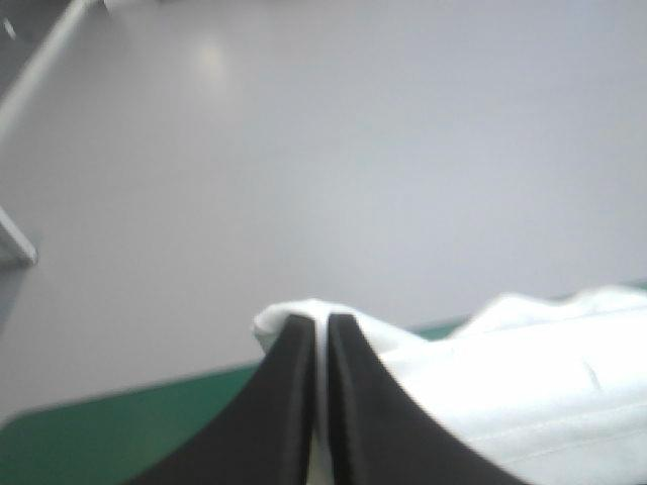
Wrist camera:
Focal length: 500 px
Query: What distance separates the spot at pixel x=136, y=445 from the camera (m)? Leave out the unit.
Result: 0.511
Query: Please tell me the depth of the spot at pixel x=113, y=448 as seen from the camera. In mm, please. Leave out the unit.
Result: 514
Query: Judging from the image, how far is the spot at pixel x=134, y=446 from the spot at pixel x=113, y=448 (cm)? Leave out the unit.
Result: 2.3
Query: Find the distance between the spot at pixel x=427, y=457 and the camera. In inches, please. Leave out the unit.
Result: 2.5
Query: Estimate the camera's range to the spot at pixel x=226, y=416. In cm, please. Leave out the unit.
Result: 7.5
